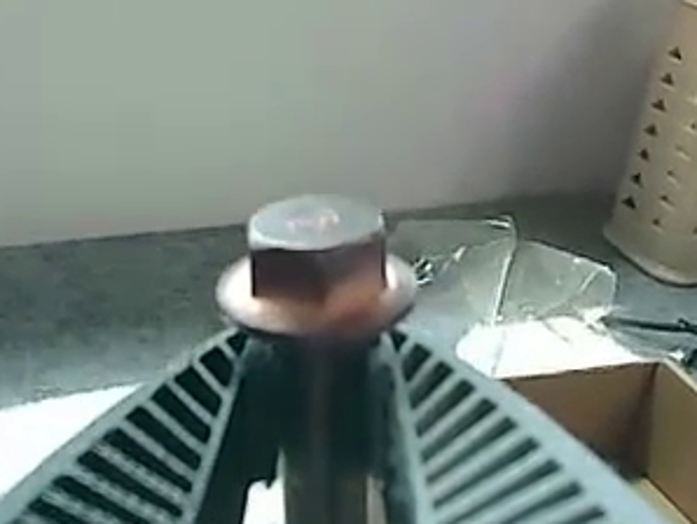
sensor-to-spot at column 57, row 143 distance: 50.8 cm.
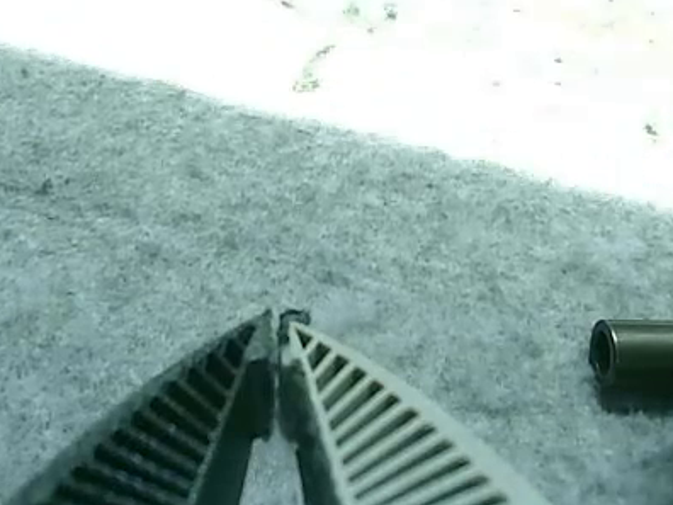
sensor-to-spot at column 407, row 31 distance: 28.8 cm.
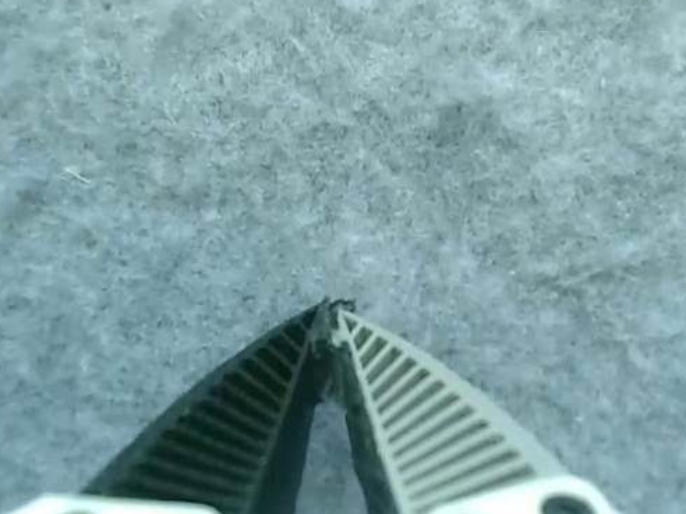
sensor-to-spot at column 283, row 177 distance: 14.1 cm.
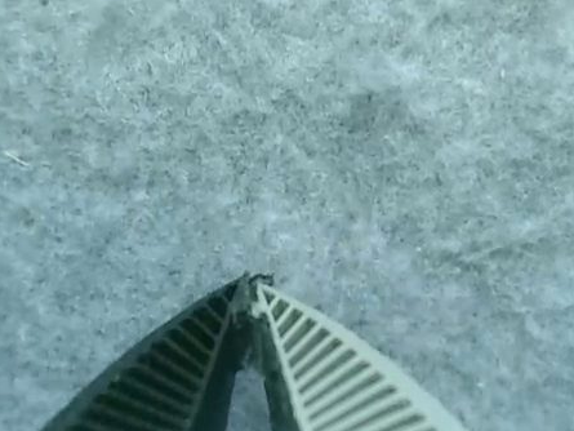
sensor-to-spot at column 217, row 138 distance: 14.2 cm.
